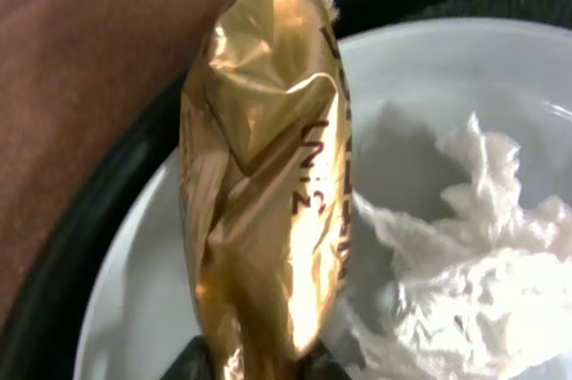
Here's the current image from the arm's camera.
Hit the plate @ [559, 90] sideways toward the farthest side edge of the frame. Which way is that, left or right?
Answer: left
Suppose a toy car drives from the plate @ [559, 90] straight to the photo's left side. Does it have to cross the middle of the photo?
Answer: yes
